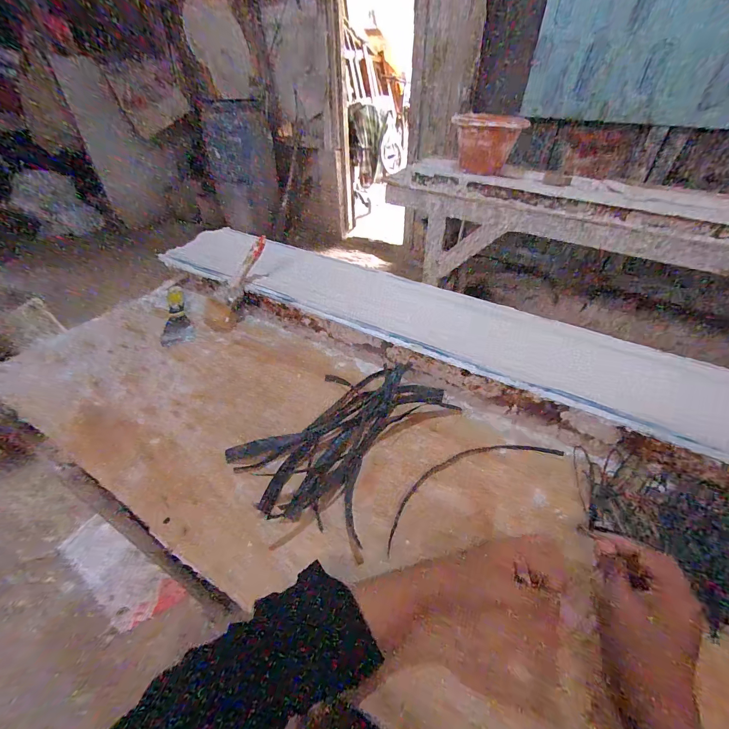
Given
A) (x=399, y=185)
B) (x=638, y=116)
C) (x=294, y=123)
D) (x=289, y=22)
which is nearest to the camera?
(x=399, y=185)

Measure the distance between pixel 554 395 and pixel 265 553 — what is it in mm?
414

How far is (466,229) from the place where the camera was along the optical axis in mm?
1339

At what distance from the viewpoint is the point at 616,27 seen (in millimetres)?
1533

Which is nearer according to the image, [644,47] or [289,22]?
[644,47]

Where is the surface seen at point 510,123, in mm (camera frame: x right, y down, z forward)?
(498, -825, 1173)

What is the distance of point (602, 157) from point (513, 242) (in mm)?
498

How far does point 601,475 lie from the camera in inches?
17.31

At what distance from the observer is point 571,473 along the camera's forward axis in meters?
0.44

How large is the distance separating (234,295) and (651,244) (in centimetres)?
125.6

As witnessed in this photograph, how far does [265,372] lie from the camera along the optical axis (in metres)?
0.59

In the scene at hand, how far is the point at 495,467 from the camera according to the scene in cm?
45.3

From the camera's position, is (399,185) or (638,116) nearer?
(399,185)

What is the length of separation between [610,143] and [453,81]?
92.2cm

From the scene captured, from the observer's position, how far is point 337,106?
2269 millimetres

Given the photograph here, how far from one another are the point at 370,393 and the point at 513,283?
3.644ft

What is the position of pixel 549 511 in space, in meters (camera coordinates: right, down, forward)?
(0.219, 0.175, 0.406)

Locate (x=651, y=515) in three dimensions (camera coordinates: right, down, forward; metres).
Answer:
(0.333, 0.175, 0.398)

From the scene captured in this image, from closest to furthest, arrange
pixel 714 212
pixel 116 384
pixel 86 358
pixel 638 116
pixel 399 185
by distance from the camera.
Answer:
pixel 116 384 → pixel 86 358 → pixel 714 212 → pixel 399 185 → pixel 638 116

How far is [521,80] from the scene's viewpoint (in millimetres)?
1749

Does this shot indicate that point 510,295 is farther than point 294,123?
No

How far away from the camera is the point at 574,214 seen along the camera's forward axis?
116.2 centimetres

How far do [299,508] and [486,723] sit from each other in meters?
0.25
